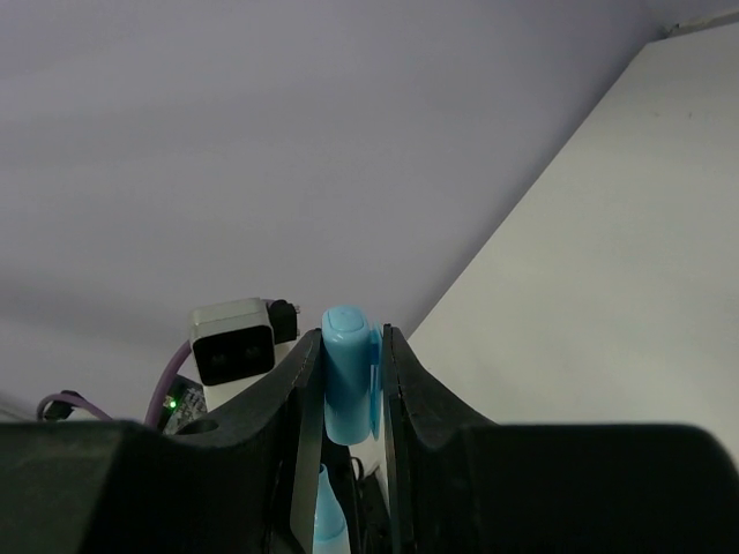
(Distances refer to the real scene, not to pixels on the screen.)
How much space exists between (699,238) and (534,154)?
340 millimetres

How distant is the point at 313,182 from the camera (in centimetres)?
65.0

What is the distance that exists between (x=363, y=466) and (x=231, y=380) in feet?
1.360

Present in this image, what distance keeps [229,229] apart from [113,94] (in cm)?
21.6

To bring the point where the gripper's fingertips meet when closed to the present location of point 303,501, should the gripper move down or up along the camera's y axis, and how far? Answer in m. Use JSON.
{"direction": "down", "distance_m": 0.030}

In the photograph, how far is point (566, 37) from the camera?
661 mm

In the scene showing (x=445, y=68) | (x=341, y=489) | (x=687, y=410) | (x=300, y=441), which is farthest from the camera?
(x=445, y=68)

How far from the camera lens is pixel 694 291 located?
0.380 meters

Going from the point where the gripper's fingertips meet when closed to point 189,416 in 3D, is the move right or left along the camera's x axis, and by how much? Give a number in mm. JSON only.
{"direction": "left", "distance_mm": 115}

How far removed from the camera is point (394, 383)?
3.88 inches

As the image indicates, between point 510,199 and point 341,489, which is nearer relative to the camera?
point 341,489

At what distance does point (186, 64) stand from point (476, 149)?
414 millimetres

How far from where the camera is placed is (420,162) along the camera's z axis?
67.2cm

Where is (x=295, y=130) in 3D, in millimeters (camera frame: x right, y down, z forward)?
(-105, -205, 624)

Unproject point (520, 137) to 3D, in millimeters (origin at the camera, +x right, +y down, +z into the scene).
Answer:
(226, -217, 692)

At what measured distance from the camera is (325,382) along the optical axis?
0.140 meters

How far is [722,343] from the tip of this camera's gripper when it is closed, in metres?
0.329

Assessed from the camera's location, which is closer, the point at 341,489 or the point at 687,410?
the point at 341,489

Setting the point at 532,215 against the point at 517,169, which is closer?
the point at 532,215

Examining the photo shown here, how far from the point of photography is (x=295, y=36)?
0.590 meters

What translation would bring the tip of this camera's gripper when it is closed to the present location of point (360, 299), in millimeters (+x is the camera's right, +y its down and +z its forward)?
(-12, 11, 568)

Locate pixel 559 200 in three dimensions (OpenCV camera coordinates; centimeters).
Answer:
(25.3, -10.8, 61.2)

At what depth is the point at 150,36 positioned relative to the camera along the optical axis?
1.818 ft

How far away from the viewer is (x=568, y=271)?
51.8cm

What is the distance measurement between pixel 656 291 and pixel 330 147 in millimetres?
438

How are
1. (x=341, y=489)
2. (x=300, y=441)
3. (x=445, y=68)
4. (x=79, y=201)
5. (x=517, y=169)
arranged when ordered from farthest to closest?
1. (x=517, y=169)
2. (x=445, y=68)
3. (x=79, y=201)
4. (x=341, y=489)
5. (x=300, y=441)

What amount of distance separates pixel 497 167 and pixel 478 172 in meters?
0.031
